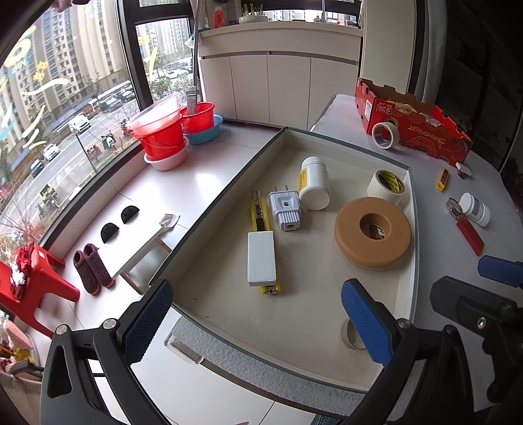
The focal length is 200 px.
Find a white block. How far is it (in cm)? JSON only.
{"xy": [260, 242], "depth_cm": 17.6}
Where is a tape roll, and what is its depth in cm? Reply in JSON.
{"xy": [385, 135], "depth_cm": 33.4}
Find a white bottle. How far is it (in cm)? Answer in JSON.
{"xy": [314, 189], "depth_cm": 19.5}
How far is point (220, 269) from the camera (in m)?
0.183
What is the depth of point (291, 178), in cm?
25.7
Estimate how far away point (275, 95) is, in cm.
116.2
